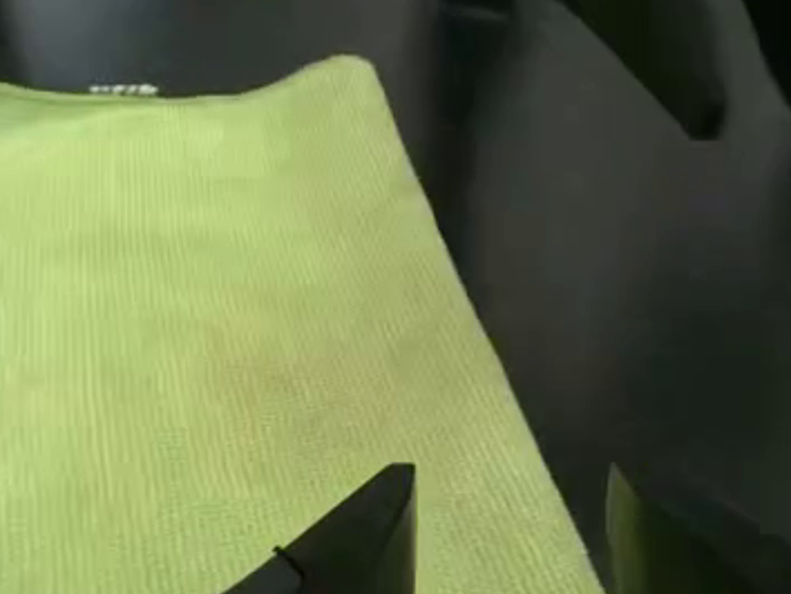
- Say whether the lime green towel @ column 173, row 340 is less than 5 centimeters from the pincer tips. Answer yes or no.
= no
